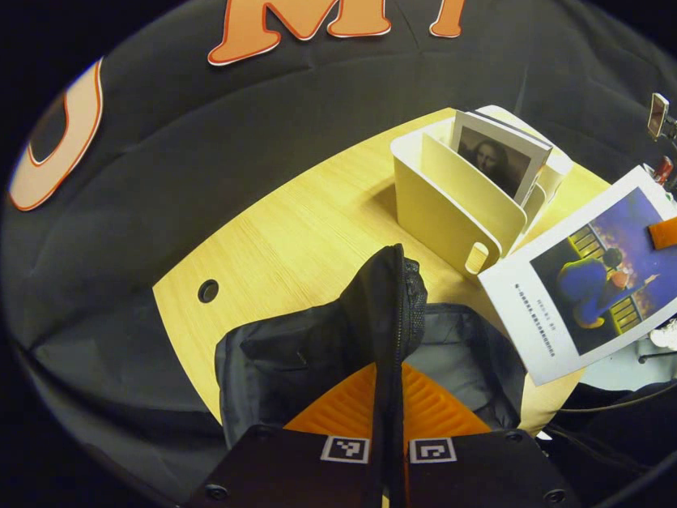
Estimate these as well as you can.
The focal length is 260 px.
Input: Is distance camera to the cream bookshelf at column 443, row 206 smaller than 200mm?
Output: Nope
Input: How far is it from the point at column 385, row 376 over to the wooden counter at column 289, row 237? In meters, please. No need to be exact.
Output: 0.45m
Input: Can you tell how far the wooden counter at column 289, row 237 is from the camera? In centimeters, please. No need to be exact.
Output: 53cm
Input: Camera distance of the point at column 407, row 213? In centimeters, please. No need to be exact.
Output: 44cm
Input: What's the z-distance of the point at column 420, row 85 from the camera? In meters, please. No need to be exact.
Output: 0.58m
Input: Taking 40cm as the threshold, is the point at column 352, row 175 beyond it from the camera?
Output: Yep
